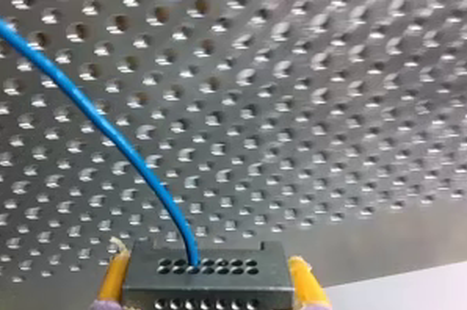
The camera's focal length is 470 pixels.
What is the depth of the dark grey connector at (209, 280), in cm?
11.3
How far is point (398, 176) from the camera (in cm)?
30.3
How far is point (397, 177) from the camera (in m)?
0.308
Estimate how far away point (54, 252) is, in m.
0.315
